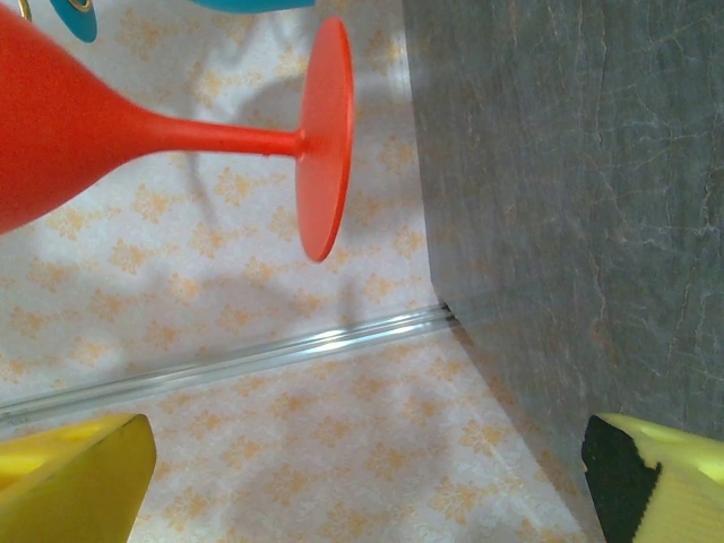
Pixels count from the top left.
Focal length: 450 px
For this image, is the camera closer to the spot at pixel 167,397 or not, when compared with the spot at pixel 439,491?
No.
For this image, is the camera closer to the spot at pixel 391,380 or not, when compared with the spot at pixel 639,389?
No.
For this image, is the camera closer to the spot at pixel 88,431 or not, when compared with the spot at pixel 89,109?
Yes.
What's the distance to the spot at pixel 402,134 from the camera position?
0.663 m.
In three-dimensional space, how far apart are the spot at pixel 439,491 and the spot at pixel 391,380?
0.204 m.
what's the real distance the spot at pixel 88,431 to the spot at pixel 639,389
0.303 m.
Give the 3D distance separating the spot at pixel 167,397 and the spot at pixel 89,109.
0.707 m.
